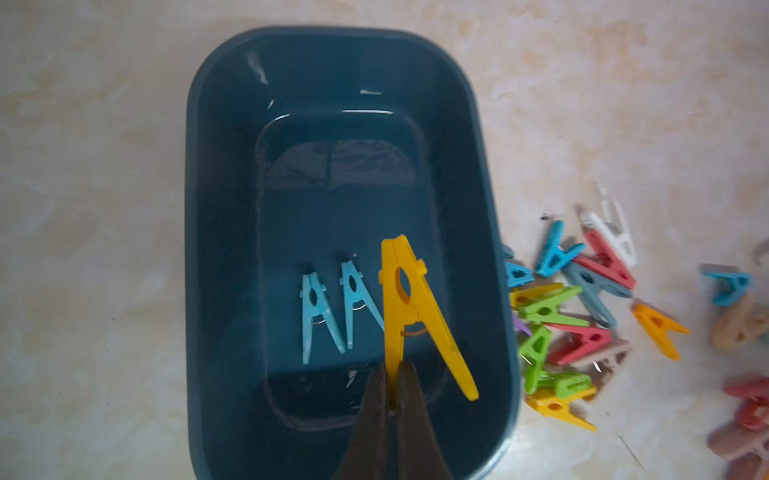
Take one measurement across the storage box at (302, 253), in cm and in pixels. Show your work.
Physical size ≈ 16.4 cm
Edges: (185, 254), (503, 252)
Size in the image = √((503 − 185)² + (254 − 252)²) = 318 px
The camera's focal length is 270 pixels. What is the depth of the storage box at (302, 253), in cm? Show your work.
Depth = focal length × physical size ÷ size in the image = 270 × 16.4 ÷ 318 = 13.9 cm
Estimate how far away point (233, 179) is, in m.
0.17
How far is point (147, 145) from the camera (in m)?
0.19
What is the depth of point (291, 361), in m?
0.18
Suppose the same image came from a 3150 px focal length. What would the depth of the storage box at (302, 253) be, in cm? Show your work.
Depth = focal length × physical size ÷ size in the image = 3150 × 16.4 ÷ 318 = 162.5 cm
